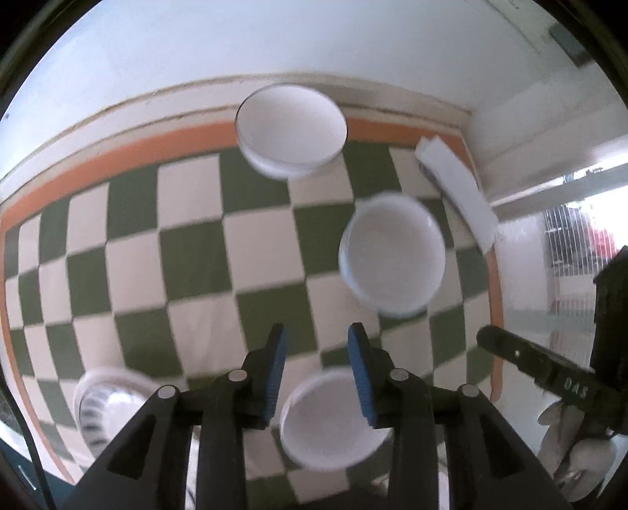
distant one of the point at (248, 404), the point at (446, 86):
The point at (446, 86).
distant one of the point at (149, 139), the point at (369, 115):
The point at (369, 115).
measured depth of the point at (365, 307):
11 inches.
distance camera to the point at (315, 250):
10 inches.
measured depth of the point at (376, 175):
11 inches.
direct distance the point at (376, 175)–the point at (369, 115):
4 inches.
